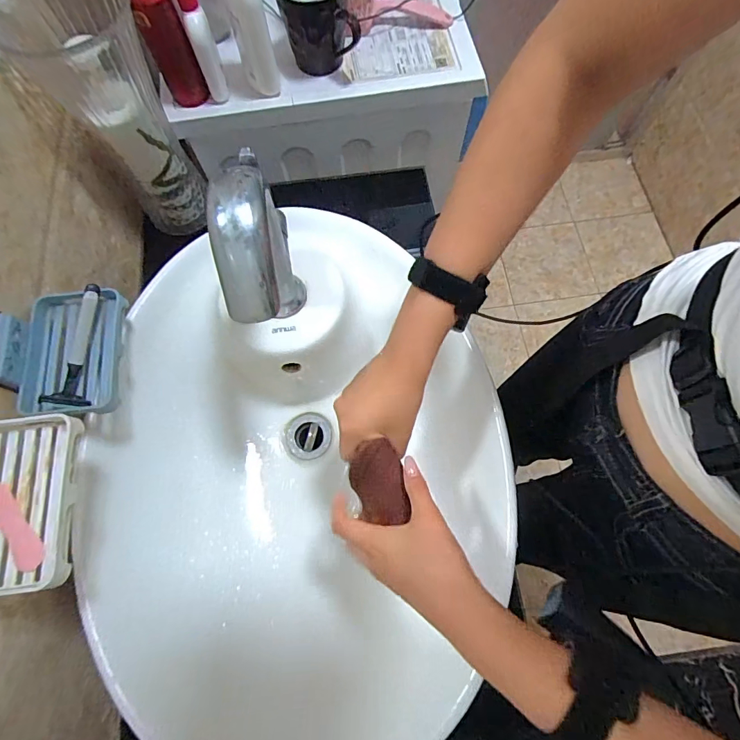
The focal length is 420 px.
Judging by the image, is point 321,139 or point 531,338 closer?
point 321,139

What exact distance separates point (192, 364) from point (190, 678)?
32.7cm

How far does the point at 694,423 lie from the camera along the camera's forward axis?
28.1cm

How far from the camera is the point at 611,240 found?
1458 millimetres

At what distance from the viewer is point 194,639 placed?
0.414 metres

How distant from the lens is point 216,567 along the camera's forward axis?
0.470 meters

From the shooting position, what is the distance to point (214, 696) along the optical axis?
15.15 inches

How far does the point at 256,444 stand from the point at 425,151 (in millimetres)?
547

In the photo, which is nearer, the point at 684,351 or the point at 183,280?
the point at 684,351

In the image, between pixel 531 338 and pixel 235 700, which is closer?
pixel 235 700

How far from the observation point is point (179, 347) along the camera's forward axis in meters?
0.512

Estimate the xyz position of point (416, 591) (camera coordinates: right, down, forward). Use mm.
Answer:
(32, 152, 285)

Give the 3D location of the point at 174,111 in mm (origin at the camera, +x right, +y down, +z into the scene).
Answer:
(-273, -361, 583)

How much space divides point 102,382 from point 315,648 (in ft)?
1.137

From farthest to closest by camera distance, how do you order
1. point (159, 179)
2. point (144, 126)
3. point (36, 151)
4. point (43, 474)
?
1. point (159, 179)
2. point (144, 126)
3. point (36, 151)
4. point (43, 474)

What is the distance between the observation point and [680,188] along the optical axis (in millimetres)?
1371

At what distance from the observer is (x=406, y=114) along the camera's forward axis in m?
0.631

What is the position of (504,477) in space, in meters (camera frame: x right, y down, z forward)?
(0.137, 0.110, 0.426)

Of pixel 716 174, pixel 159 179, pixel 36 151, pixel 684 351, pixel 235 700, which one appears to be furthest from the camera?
pixel 716 174

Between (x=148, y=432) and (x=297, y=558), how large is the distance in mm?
230

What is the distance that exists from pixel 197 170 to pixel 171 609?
592mm

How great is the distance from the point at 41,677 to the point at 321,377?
0.384 metres

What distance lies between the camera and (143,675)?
371 millimetres
